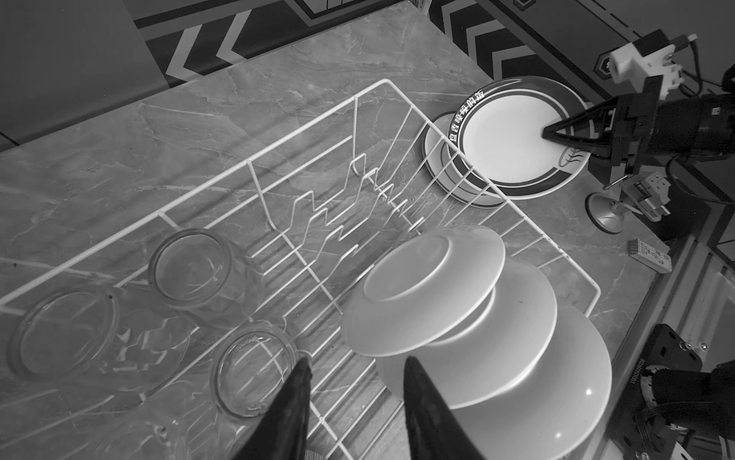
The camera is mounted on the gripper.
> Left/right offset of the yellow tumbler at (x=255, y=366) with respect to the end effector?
7.5 centimeters left.
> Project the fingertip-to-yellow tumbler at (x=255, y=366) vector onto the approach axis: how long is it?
6.8 centimeters.
